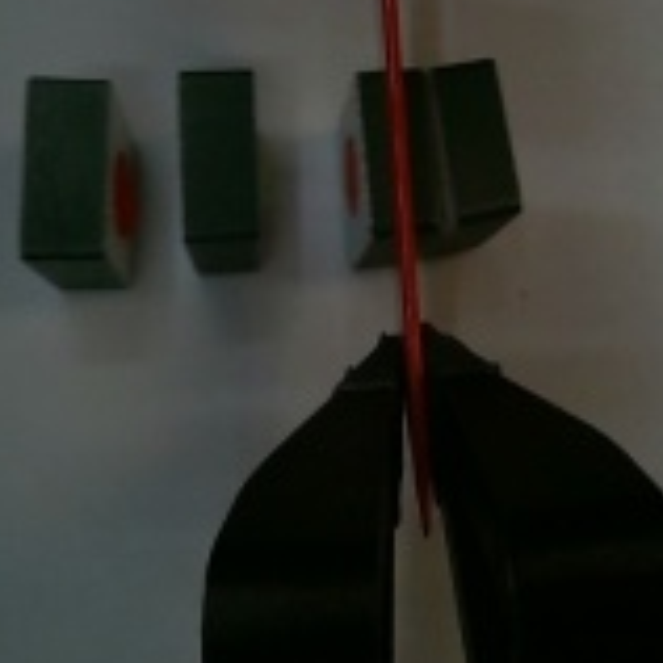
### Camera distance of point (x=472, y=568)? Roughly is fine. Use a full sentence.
Point (x=472, y=568) sits 0.11 meters from the camera.

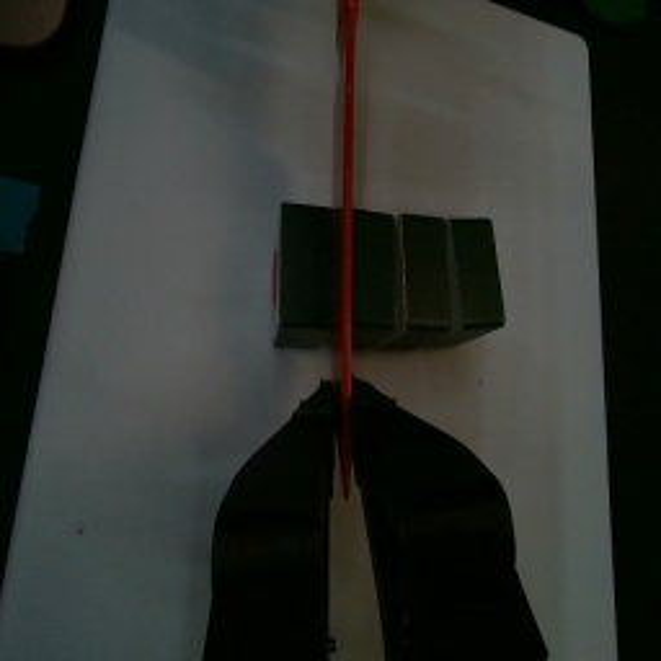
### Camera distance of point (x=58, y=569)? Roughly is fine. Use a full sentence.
Point (x=58, y=569) sits 0.14 meters from the camera.

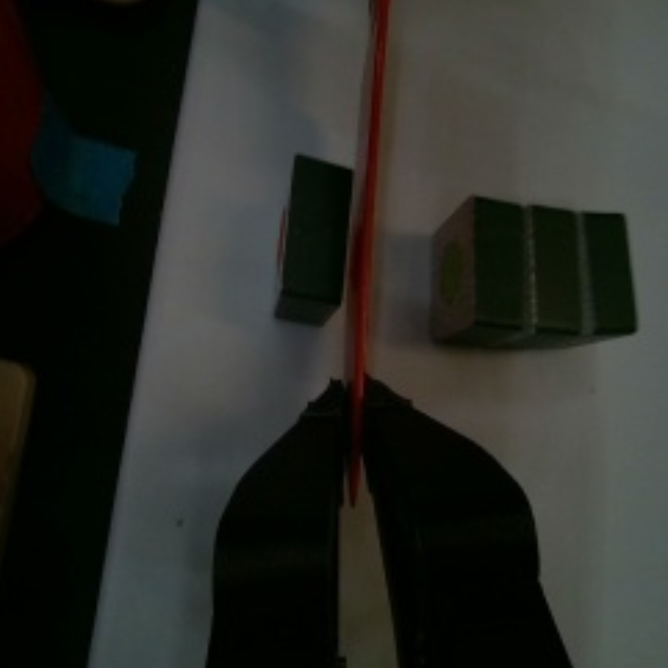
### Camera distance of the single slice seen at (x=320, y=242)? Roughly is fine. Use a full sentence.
The single slice seen at (x=320, y=242) sits 0.13 meters from the camera.

